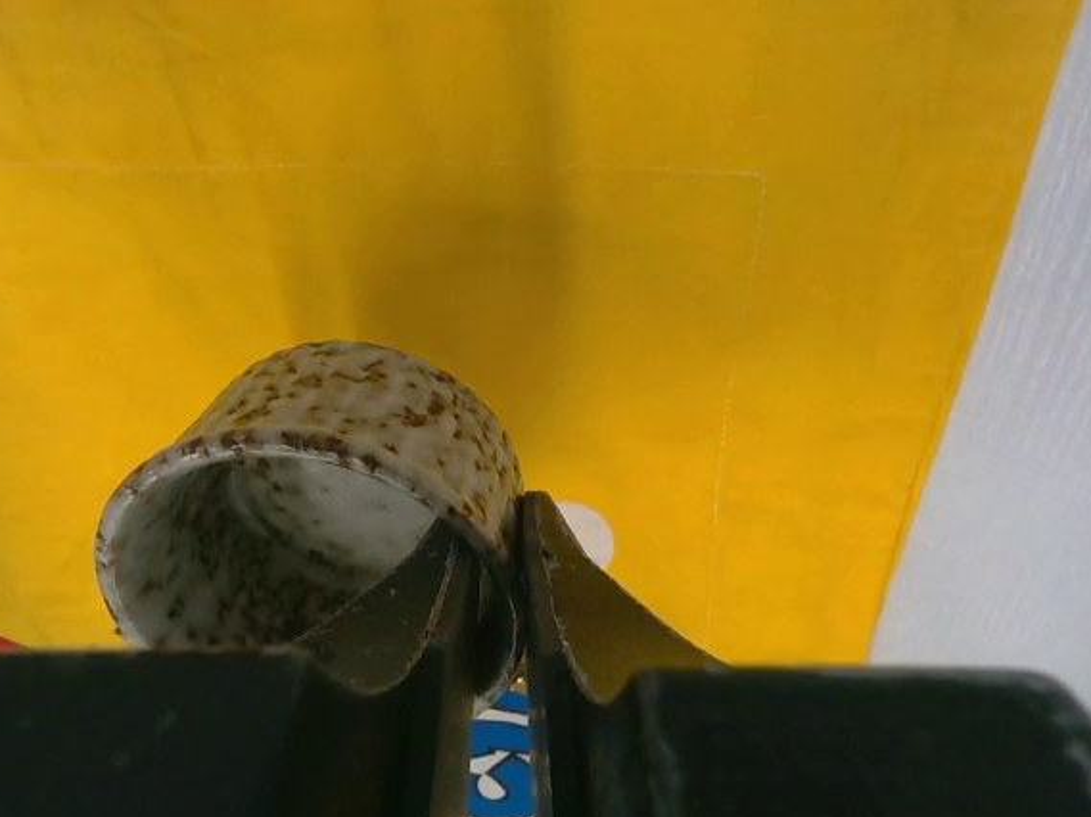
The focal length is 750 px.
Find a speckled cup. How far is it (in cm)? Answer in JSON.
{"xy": [301, 488], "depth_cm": 15.6}
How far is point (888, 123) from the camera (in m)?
0.139
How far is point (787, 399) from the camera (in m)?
0.174
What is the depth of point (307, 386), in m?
0.121
